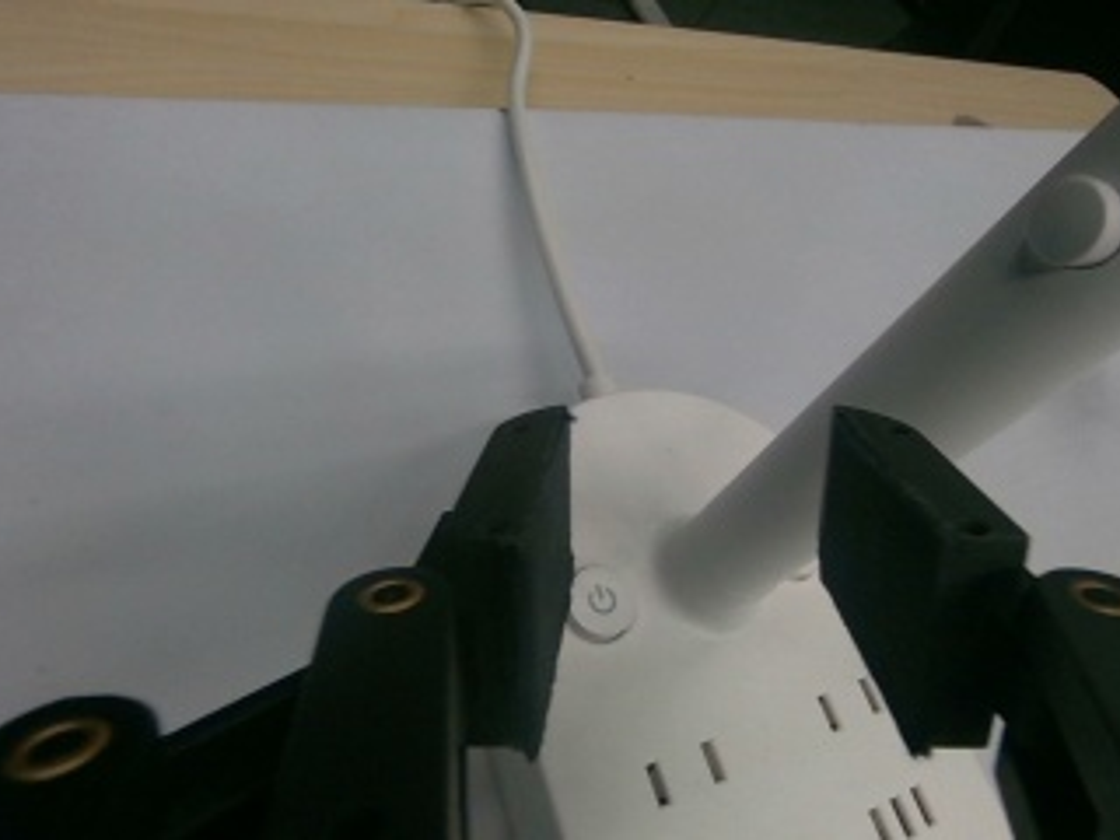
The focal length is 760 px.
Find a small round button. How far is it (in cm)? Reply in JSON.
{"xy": [600, 610], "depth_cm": 15.6}
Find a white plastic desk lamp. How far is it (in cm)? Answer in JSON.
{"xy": [719, 729], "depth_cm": 15.5}
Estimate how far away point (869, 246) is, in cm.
32.8
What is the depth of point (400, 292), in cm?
22.3
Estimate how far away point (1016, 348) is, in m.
0.095
